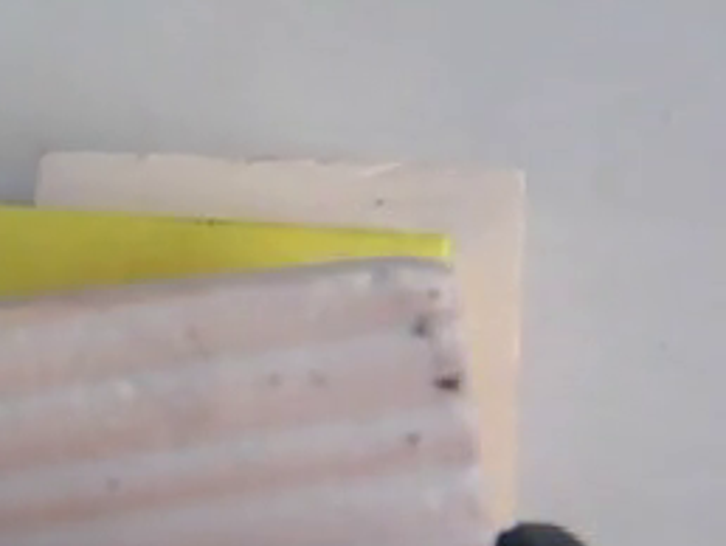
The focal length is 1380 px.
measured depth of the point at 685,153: 0.29 m
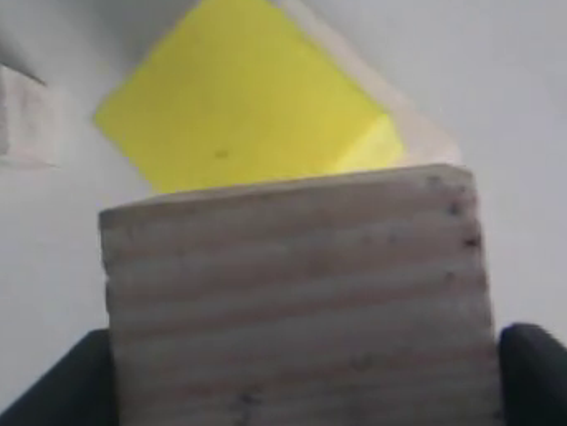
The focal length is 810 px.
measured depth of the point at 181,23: 0.23 m
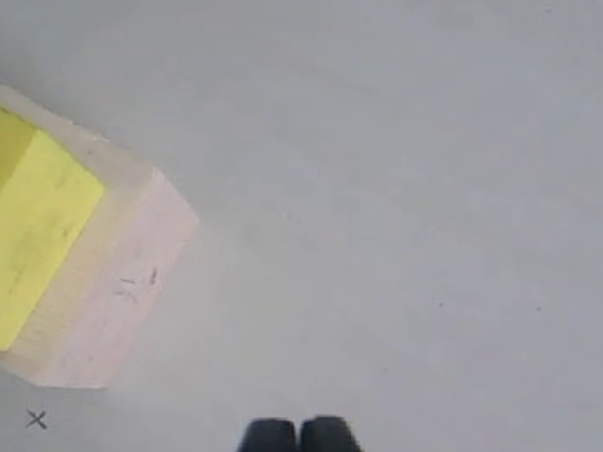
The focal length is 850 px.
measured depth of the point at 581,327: 0.33 m
